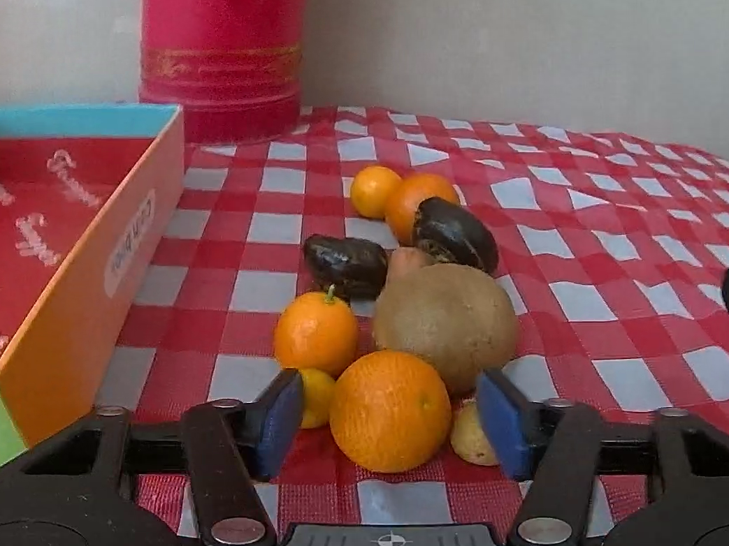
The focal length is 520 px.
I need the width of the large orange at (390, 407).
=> about 3.8 centimeters
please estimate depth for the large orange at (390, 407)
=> about 15.0 centimeters
